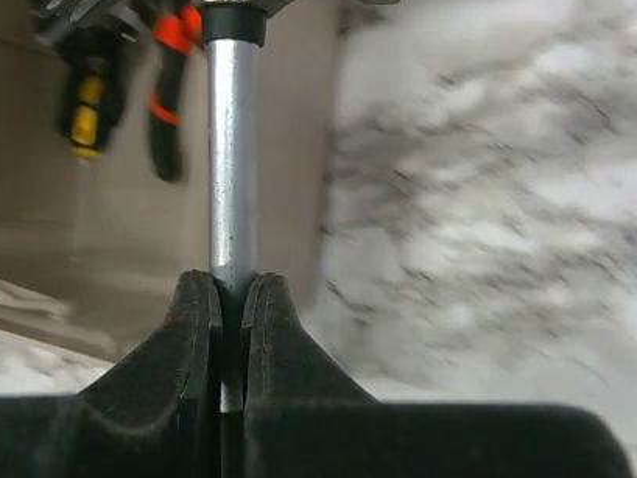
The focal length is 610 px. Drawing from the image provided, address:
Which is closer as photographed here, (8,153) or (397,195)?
(397,195)

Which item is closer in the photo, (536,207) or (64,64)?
(536,207)

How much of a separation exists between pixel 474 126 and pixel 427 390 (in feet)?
0.391

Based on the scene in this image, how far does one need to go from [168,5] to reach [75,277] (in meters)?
0.179

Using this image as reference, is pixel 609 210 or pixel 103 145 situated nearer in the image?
pixel 609 210

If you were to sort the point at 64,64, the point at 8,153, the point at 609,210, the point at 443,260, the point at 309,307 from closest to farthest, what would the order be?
the point at 609,210, the point at 443,260, the point at 309,307, the point at 8,153, the point at 64,64

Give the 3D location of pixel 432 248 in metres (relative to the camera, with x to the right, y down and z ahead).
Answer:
(0.051, 0.004, 0.283)

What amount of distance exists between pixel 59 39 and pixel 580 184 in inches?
10.47

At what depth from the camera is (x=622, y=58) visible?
24.7 cm

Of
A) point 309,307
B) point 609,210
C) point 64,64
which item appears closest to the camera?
point 609,210

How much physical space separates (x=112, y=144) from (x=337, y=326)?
0.189 meters

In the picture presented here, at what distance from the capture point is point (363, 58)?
303 mm

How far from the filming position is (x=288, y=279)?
10.91 inches

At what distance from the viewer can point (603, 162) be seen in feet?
0.819

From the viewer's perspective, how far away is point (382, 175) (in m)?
0.296

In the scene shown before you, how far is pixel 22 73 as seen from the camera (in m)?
0.339

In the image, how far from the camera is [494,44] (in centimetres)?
27.2

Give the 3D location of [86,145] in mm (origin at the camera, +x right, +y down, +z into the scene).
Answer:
(-143, -57, 363)

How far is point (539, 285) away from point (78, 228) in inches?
11.05

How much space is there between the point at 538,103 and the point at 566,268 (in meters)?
0.070

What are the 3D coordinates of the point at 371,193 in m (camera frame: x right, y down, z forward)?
(0.025, -0.022, 0.298)

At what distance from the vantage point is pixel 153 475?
47 mm

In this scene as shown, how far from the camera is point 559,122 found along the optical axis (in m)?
0.258
